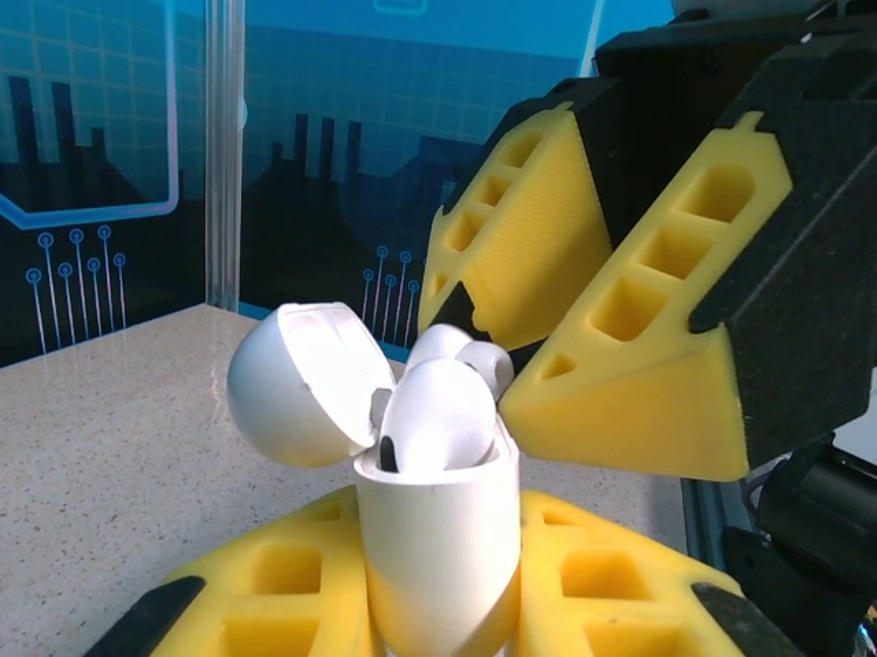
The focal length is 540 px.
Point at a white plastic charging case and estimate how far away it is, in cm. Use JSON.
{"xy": [306, 372], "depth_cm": 7.0}
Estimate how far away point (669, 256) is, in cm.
8.9
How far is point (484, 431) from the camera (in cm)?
7.0
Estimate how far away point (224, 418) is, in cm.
54.1
